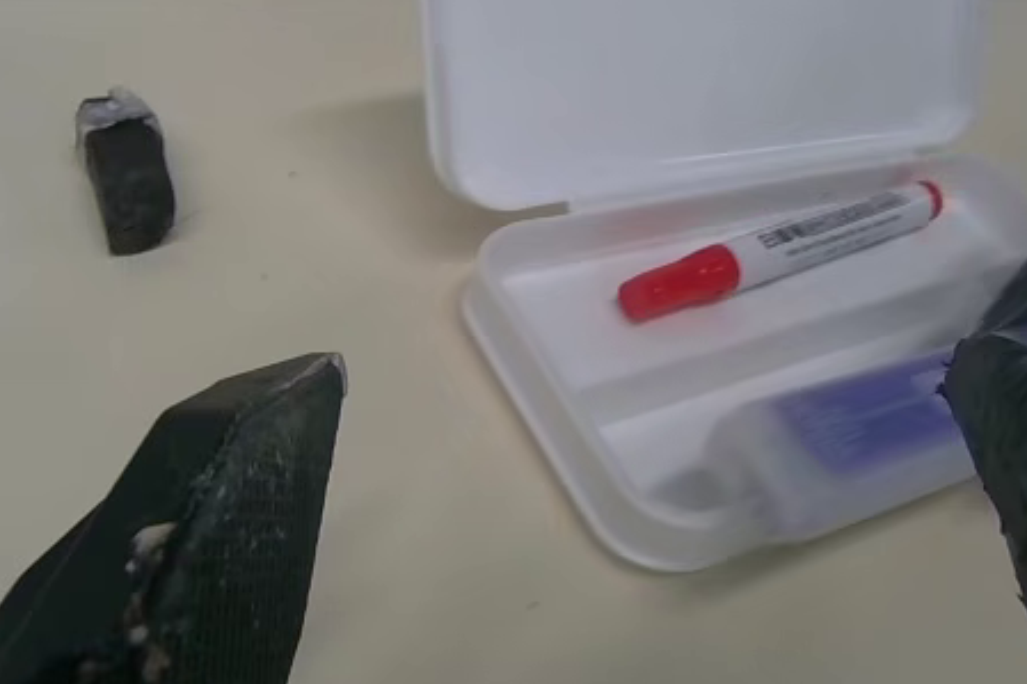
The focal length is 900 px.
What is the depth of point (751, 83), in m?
0.250
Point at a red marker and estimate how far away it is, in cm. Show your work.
Location: (776, 248)
Endpoints: (769, 222), (788, 276)
Apparent span = sqrt((788 - 769)^2 + (276 - 222)^2) = 57 px
True span: about 1.6 cm
Distance from the camera = focal length * true span / apparent span = 900 * 1.6 / 57 = 25.3 cm
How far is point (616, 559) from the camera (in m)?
0.174
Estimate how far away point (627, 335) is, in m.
0.217
